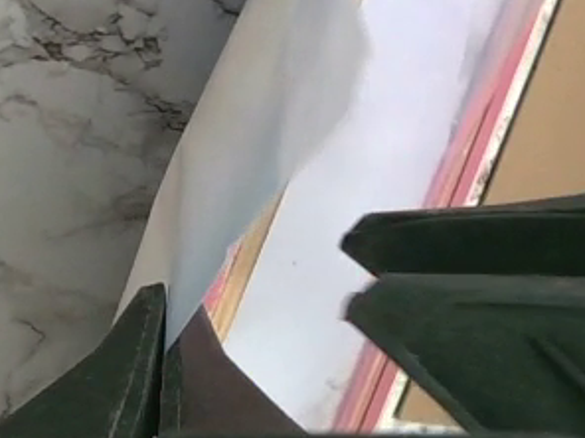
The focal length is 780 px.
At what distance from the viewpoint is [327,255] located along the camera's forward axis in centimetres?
41.3

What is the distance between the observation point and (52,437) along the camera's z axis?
7.6 cm

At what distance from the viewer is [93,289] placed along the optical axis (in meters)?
0.275

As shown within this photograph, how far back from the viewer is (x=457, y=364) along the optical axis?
0.161 metres

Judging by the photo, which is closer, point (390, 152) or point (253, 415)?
point (253, 415)

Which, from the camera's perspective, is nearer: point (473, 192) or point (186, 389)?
point (186, 389)

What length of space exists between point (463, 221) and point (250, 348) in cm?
18.6

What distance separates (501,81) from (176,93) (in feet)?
1.048

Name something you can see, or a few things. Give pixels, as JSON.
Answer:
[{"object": "paper", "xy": [257, 119]}]

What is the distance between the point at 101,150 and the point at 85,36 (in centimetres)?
4.0

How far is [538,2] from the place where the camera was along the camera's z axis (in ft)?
1.779

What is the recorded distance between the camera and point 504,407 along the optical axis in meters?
0.163

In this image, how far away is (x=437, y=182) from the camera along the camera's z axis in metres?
0.505

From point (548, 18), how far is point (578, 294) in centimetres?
47.7

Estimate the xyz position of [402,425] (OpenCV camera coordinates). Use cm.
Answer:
(8.0, 15.3, 58.8)

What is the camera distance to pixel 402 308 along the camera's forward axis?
15.9 cm

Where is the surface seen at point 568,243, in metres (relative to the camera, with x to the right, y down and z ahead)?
(0.072, 0.006, 0.215)

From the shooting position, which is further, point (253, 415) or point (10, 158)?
point (10, 158)
